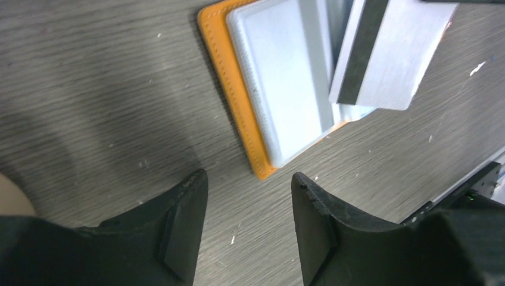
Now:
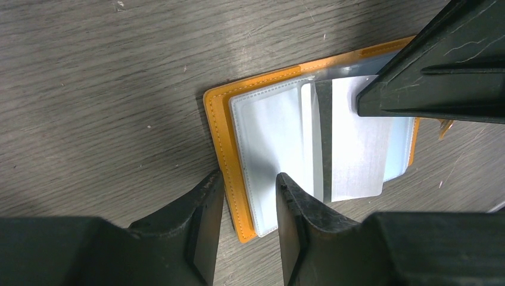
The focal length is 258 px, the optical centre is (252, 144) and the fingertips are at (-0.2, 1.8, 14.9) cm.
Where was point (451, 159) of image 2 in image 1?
[439, 112]
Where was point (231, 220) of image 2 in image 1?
[245, 155]
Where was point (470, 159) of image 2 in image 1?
[454, 115]
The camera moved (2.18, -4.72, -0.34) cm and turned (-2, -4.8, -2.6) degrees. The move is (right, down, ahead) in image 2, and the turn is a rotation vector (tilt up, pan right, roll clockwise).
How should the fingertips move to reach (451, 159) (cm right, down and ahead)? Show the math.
Match in image 1: (439, 112)
Lens distortion: small
With the camera's turn undone = (439, 112) rotated by (2, 4.8, 2.6) degrees = (477, 110)
Disparity in y = 110 − 159 = -49 px
Pixels from centre = 110 − 144 = -34 px
Depth = (focal length × move down − pixels from centre × move ahead) / disparity = (258 × (-4.72) − (-34) × (-0.34)) / (-49) = (-1217.76 − 11.56) / (-49) = -1229.32 / (-49) = 25.1 cm
Right of the camera ≈ 19.7 cm
Down from the camera ≈ 1.4 cm
From the fingertips = (right, down, depth) − fingertips = (19.7, 1.4, 25.1) − (-0.2, 1.8, 14.9) = (19.9, -0.4, 10.2) cm
Would the fingertips close on that exact spot? no
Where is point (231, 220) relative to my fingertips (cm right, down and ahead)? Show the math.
Match in image 1: (245, 155)
Lens distortion: small
With the camera's turn undone = (245, 155) rotated by (2, 4.8, 2.6) degrees = (266, 146)
Disparity in y = 146 − 220 = -74 px
Pixels from centre = 146 − 144 = 2 px
Depth = (focal length × move down − pixels from centre × move ahead) / disparity = (258 × (-4.72) − 2 × (-0.34)) / (-74) = (-1217.76 − (-0.68)) / (-74) = -1217.08 / (-74) = 16.4 cm
Right of the camera = (x − centre x) × depth / focal length = (231 − 252) × 16.4 / 258 = -1.3 cm
Down from the camera = (y − centre y) × depth / focal length = (220 − 144) × 16.4 / 258 = 4.8 cm
From the fingertips = (right, down, depth) − fingertips = (-1.3, 4.8, 16.4) − (-0.2, 1.8, 14.9) = (-1.1, 3.0, 1.5) cm
Would the fingertips close on that exact spot? no
